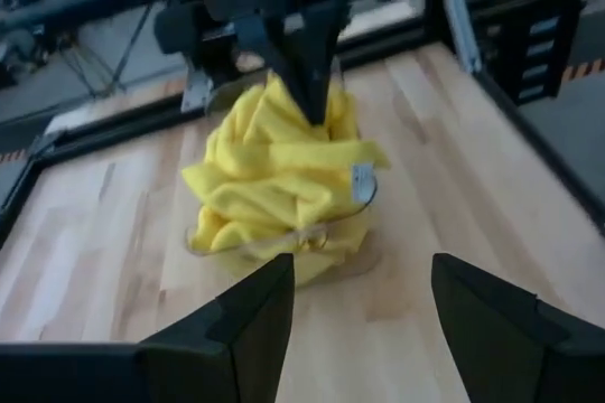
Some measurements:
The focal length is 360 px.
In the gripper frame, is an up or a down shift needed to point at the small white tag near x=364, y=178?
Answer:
down
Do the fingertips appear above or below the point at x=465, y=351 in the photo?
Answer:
above
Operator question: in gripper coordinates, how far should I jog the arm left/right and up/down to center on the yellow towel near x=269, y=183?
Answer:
65 mm left, 35 mm down
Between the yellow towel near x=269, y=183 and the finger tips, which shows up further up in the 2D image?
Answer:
the yellow towel near x=269, y=183
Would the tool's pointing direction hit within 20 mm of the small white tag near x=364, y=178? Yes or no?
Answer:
no
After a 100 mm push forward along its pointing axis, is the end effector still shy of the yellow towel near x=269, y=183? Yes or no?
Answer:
yes
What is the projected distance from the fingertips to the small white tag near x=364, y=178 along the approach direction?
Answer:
194 mm
